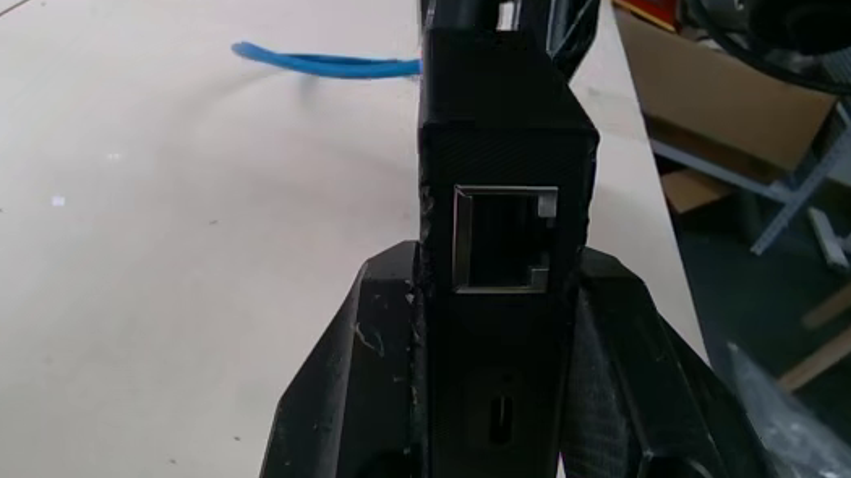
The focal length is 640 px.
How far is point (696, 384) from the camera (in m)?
0.07
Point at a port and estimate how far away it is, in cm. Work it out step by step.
Location: (504, 222)
Edges: (504, 188), (504, 292)
Apparent span = 292 - 188 = 104 px
Physical span: about 1.3 cm
Distance from the camera = focal length * physical span / apparent span = 640 * 1.3 / 104 = 8.0 cm
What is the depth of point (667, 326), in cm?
7.3
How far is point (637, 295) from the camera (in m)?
0.08
